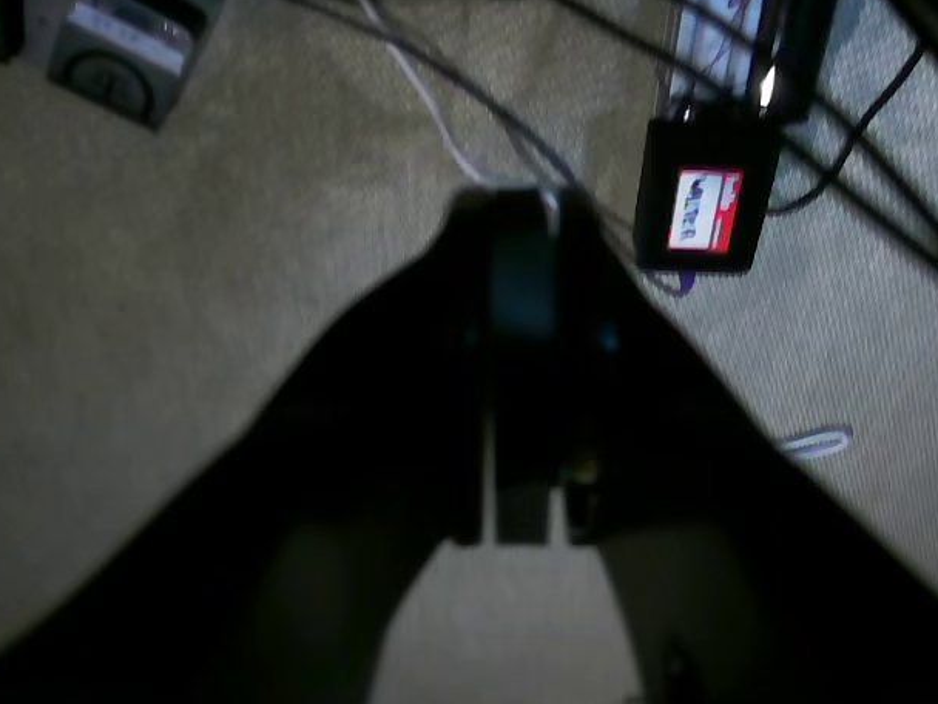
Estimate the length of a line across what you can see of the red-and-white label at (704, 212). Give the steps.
Real size: about 6.6 cm
Edges: (698, 250), (711, 169)
Size in the image = sqrt((711 - 698)^2 + (250 - 169)^2) = 82 px
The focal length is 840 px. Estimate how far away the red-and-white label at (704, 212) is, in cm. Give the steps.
Depth = focal length * real size / size in the image = 840 * 6.6 / 82 = 67.6 cm
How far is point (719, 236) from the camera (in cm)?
65.7
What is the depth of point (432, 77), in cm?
68.1
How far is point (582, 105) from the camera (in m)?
0.688
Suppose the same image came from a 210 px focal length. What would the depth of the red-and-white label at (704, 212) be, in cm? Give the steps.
Depth = focal length * real size / size in the image = 210 * 6.6 / 82 = 16.9 cm
